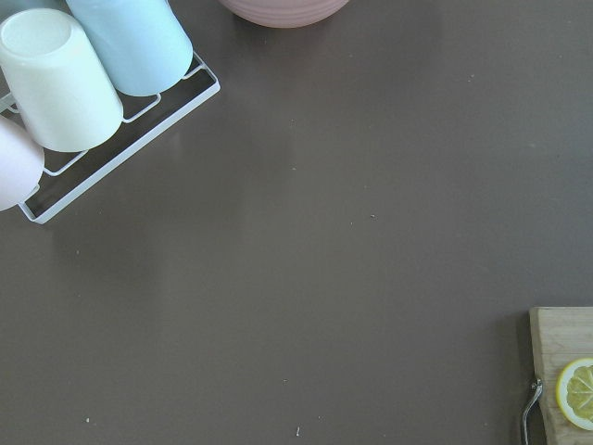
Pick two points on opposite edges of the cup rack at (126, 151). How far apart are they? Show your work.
Actual size: about 23.0 cm
Edge pixels: (19, 206), (205, 64)
Size in pixels = sqrt((205 - 19)^2 + (206 - 64)^2) = 234 px
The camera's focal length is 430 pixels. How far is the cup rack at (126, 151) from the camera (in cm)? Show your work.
Distance = focal length * actual size / size in pixels = 430 * 23.0 / 234 = 42.3 cm
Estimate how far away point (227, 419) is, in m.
0.382
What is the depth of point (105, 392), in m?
0.387
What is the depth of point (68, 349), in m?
0.395
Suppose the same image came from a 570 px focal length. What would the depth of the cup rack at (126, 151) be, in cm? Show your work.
Distance = focal length * actual size / size in pixels = 570 * 23.0 / 234 = 56.0 cm
